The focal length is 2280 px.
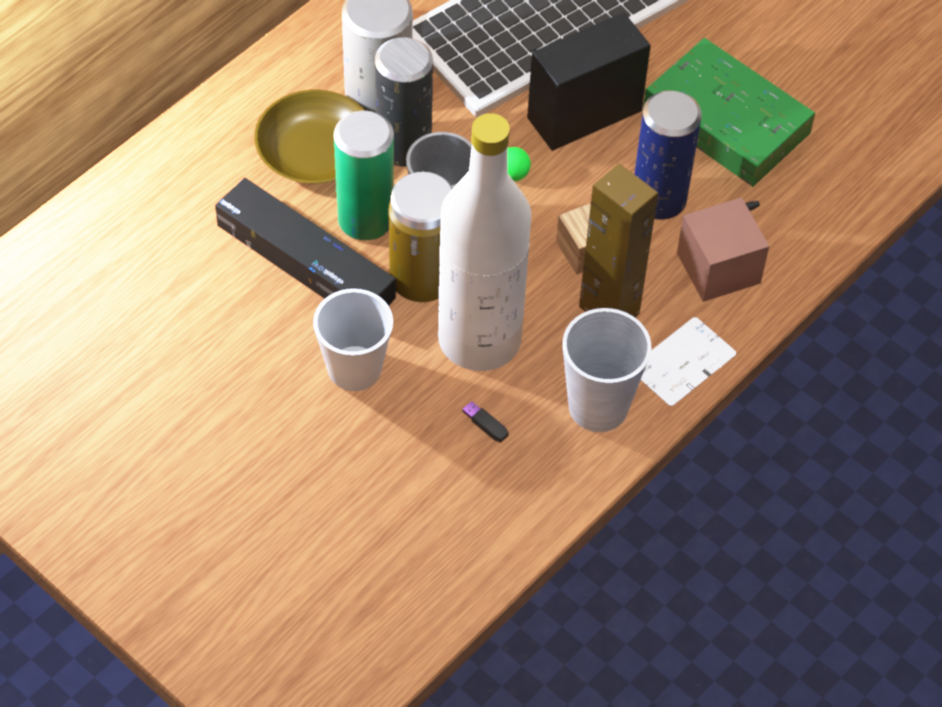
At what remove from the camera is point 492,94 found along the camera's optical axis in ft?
7.251

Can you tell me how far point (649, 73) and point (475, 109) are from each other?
0.182 m

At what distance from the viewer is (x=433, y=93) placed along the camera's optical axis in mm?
2227

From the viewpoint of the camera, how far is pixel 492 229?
1886 millimetres

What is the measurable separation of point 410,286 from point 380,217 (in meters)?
0.078

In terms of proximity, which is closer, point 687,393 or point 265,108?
point 687,393

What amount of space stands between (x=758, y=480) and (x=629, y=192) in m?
1.119

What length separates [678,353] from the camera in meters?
2.067

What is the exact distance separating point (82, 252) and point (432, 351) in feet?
1.123

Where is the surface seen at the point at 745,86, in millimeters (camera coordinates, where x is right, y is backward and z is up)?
(265, -2198, 258)

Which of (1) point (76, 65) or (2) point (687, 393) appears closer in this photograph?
(2) point (687, 393)

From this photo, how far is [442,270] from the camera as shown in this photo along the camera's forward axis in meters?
1.962

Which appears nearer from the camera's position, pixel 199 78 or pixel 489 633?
pixel 489 633

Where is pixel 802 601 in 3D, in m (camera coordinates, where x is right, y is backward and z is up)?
(0.421, -2.888, -0.315)

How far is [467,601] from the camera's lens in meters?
1.926

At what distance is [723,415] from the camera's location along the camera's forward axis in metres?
3.037

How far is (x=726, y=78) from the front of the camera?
220.3 centimetres
